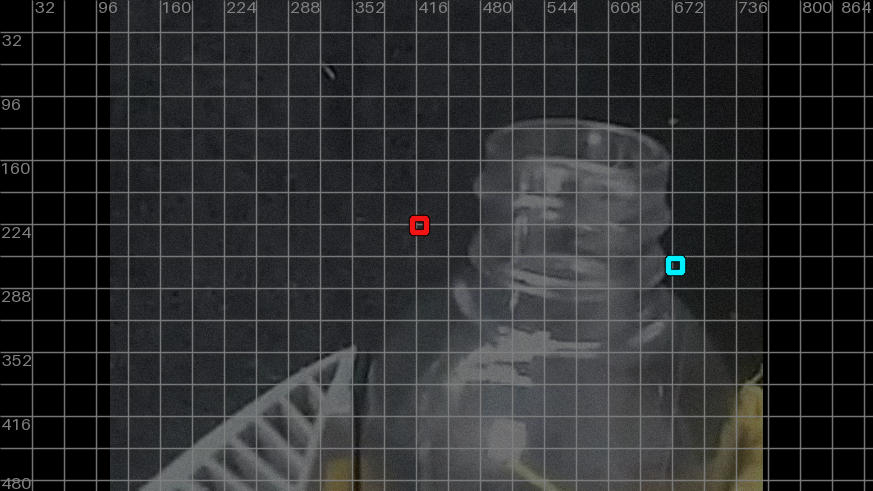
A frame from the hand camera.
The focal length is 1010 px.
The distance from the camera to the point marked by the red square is 14 cm.
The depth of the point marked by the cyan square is 13 cm.
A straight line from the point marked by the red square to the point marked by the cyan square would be 3 cm long.
